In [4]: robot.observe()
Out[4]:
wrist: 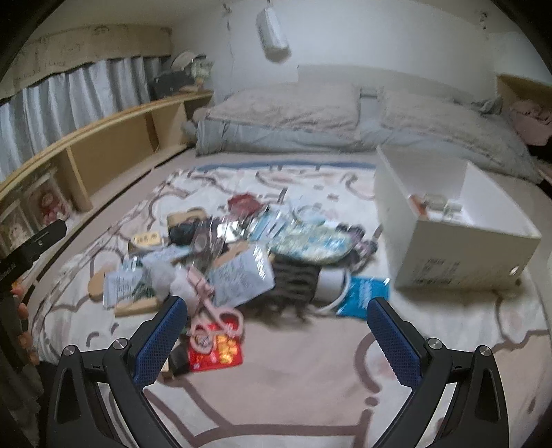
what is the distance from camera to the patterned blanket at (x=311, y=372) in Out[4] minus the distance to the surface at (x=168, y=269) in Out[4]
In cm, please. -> -6.0 cm.
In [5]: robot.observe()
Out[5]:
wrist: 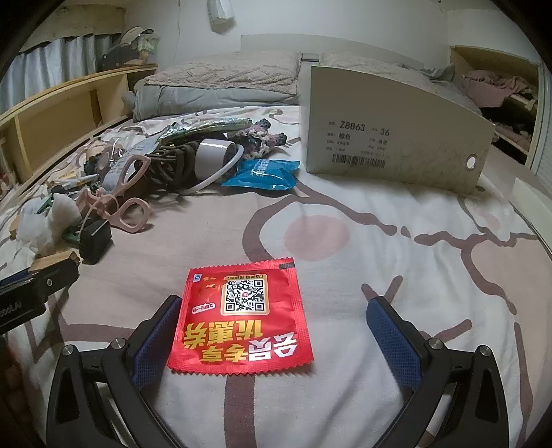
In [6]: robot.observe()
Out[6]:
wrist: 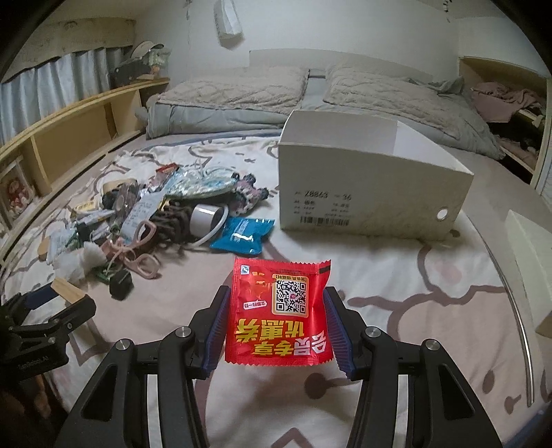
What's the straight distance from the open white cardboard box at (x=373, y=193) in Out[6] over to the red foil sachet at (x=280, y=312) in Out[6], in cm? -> 18.5 cm.
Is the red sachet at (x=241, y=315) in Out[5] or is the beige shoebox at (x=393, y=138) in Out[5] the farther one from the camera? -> The beige shoebox.
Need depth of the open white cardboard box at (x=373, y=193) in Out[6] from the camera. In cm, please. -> 22.5 cm.
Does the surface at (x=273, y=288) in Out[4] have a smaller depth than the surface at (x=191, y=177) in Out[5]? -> No.
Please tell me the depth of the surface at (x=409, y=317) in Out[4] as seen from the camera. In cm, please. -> 21.3 cm.
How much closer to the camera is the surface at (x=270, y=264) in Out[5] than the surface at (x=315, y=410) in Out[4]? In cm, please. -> 2.8 cm.
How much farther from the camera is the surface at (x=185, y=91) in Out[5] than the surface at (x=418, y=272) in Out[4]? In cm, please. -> 44.4 cm.
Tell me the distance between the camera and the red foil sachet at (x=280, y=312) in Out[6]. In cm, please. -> 10.6 cm.
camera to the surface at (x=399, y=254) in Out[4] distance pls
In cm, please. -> 24.1 cm.
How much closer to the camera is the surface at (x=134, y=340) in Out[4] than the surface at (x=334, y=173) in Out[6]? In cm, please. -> 15.3 cm.
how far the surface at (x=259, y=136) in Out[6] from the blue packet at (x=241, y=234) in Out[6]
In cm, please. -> 44.9 cm.
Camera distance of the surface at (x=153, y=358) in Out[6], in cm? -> 6.0 cm.
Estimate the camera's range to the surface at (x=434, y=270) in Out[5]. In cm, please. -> 11.2 cm.
